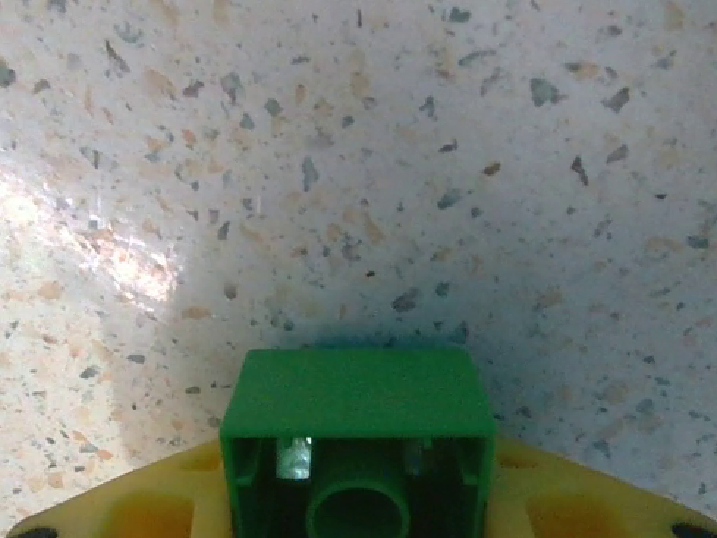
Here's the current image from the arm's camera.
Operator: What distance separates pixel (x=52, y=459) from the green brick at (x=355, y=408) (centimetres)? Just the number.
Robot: 5.7
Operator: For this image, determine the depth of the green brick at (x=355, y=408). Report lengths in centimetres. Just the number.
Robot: 7.2
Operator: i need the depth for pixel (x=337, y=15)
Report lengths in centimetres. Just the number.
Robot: 7.0
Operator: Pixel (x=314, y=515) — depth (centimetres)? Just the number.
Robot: 7.6
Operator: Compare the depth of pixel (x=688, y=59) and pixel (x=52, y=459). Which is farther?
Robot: pixel (x=52, y=459)
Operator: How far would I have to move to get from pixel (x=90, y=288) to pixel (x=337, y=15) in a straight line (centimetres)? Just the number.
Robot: 5.2
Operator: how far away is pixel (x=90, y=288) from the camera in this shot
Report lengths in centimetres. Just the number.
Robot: 8.4
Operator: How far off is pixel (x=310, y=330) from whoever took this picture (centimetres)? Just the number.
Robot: 8.6
